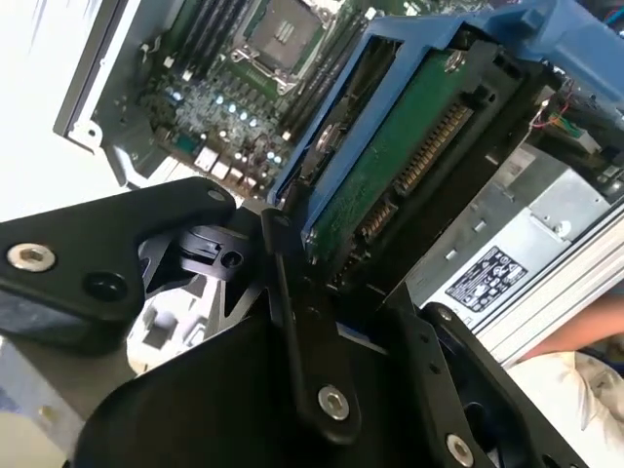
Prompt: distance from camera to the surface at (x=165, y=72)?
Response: 401 mm

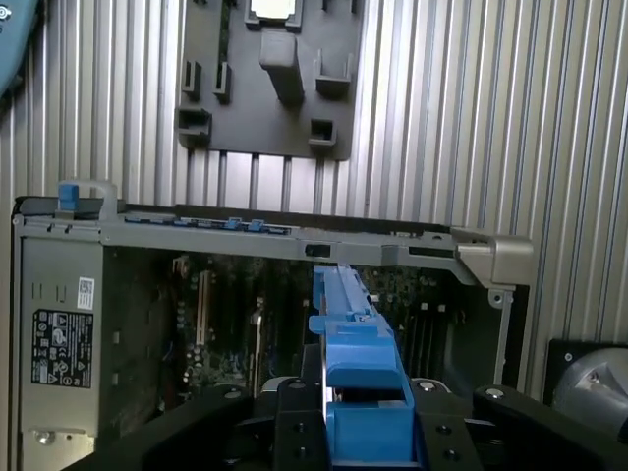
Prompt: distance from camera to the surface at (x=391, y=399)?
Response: 104 mm

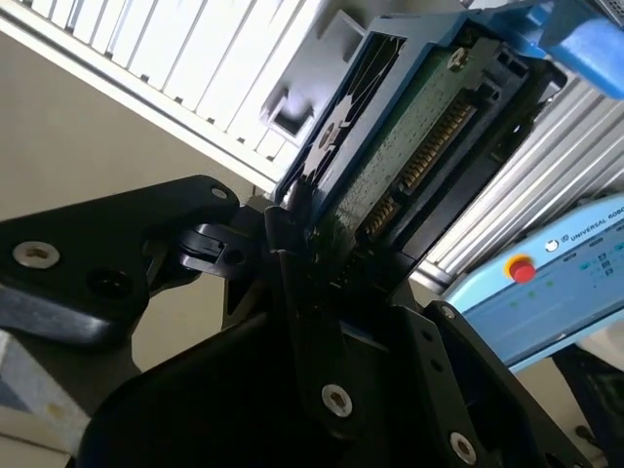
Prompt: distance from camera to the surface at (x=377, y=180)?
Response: 108 mm

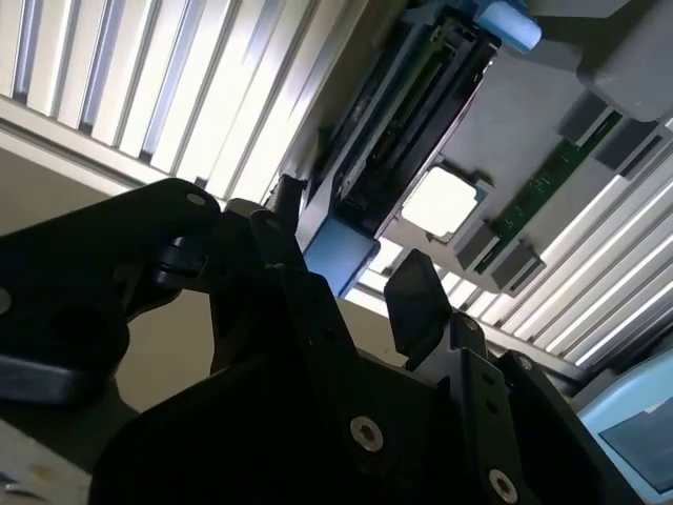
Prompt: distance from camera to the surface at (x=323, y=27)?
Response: 245 mm

